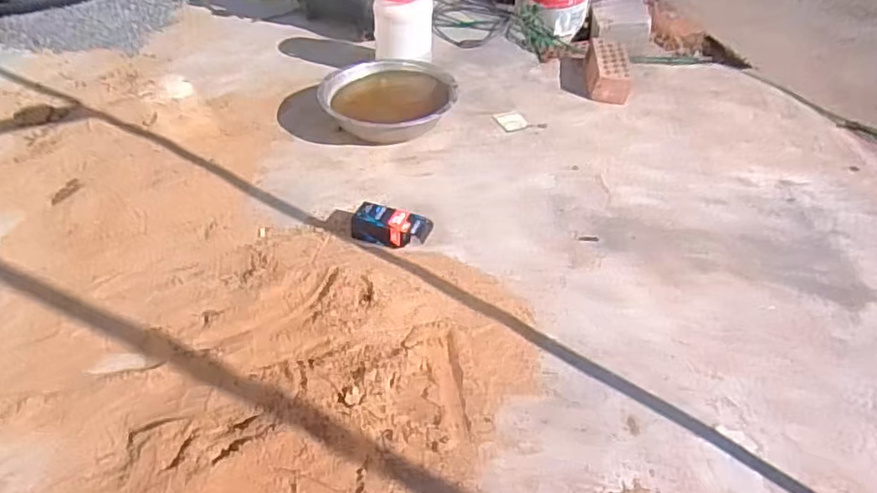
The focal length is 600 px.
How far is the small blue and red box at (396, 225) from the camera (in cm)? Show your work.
Endpoints: (350, 217), (429, 235)
Physical size: about 17.6 cm
Size in pixels = sqrt((429 - 350)^2 + (235 - 217)^2) = 81 px
Distance from the camera = focal length * physical size / size in pixels = 600 * 17.6 / 81 = 130.4 cm
